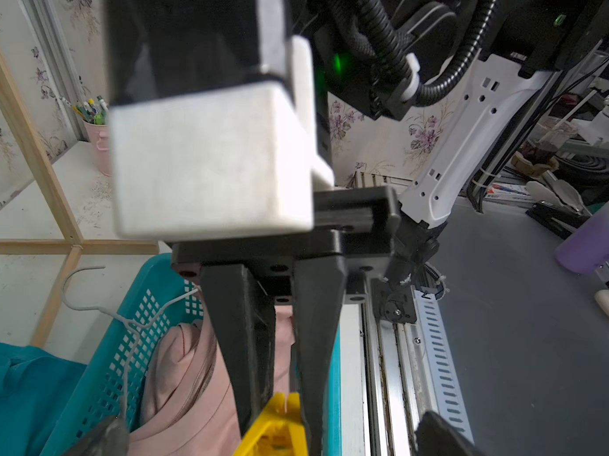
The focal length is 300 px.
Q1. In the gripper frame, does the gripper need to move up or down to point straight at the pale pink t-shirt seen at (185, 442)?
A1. The gripper should go down.

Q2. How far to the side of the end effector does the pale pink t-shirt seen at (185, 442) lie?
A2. That's 3.5 inches left.

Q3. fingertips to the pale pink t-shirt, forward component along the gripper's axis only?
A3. Close to 5.0 inches.

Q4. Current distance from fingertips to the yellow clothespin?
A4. About 0.8 inches.

